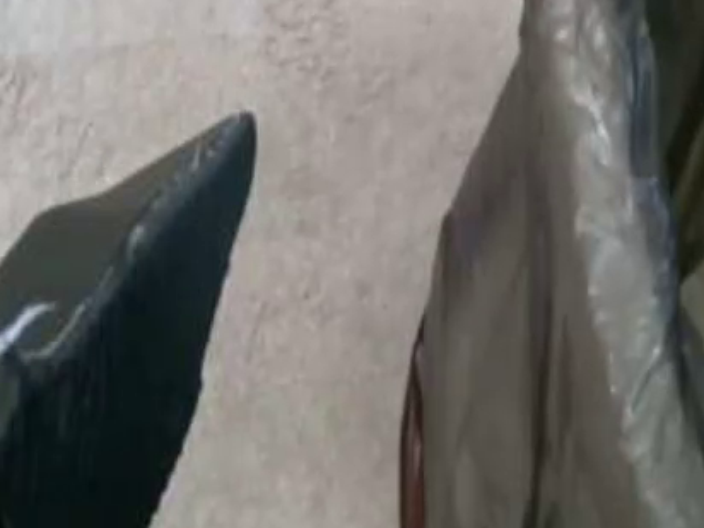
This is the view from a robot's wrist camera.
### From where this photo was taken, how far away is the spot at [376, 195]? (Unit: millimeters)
360 mm

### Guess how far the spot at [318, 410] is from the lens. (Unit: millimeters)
327 mm

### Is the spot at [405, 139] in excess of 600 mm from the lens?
nope

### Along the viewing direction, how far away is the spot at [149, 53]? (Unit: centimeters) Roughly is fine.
36 cm

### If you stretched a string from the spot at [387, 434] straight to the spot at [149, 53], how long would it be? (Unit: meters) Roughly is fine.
0.16 m

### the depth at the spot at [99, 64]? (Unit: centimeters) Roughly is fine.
36 cm

